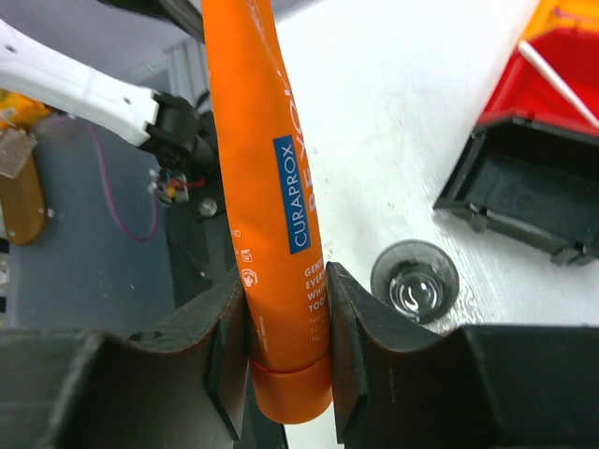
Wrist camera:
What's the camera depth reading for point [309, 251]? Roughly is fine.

Around 11 centimetres

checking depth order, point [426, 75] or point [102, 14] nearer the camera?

Point [426, 75]

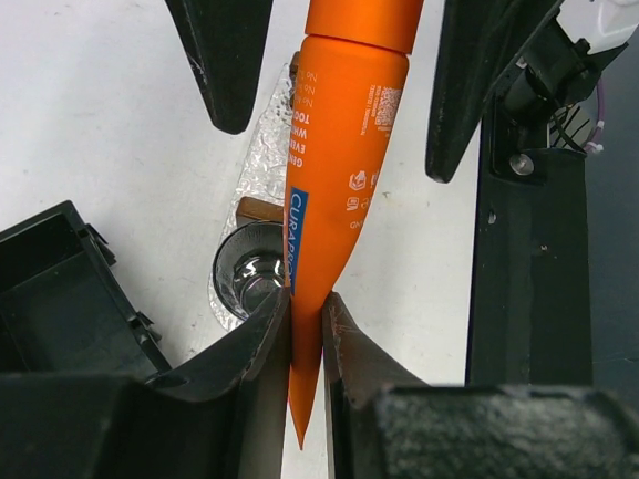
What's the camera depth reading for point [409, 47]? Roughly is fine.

Around 11 centimetres

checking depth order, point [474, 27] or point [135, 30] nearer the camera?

Point [474, 27]

